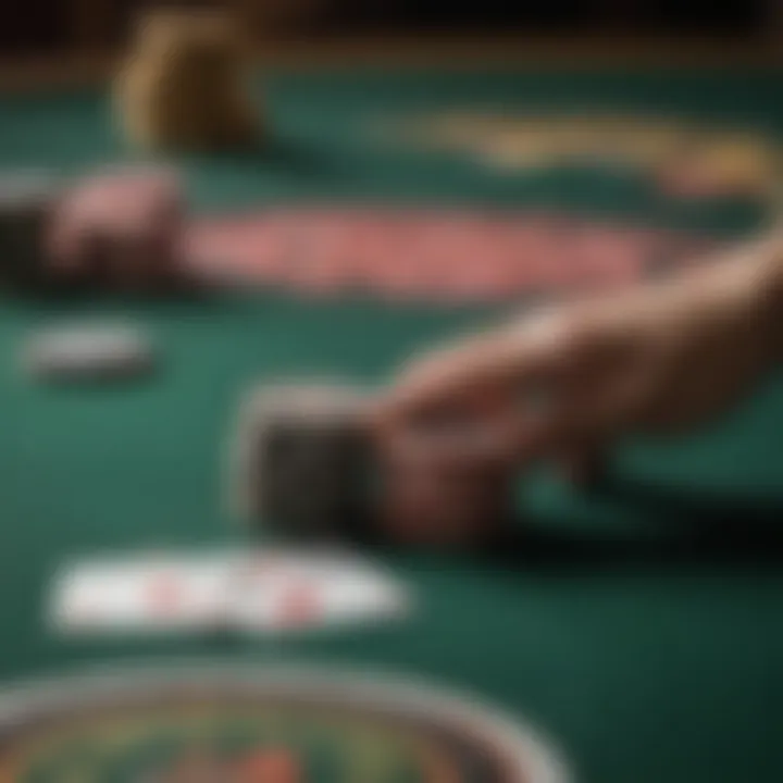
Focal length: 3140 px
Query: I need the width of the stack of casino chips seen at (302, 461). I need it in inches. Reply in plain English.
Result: From the image, the width of the stack of casino chips seen at (302, 461) is estimated at 1.6 in.
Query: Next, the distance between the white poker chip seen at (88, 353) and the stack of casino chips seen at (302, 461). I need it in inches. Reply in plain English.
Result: The segment joining the white poker chip seen at (88, 353) and the stack of casino chips seen at (302, 461) has a length of 6.9 in.
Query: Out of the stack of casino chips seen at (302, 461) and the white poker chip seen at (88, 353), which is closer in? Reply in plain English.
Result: Of the white poker chip seen at (88, 353) and the stack of casino chips seen at (302, 461), the one nearer the lens is the stack of casino chips.
